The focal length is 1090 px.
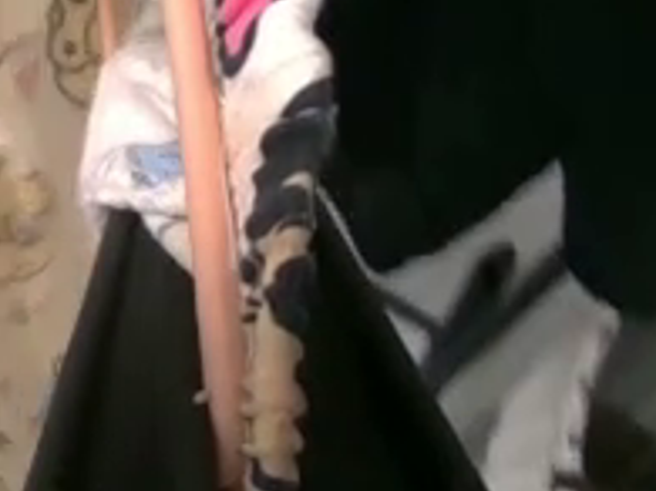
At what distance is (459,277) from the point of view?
127.3 centimetres

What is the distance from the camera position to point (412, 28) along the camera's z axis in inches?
27.85

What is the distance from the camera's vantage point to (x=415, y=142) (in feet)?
2.456

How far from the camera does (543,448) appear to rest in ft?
2.435
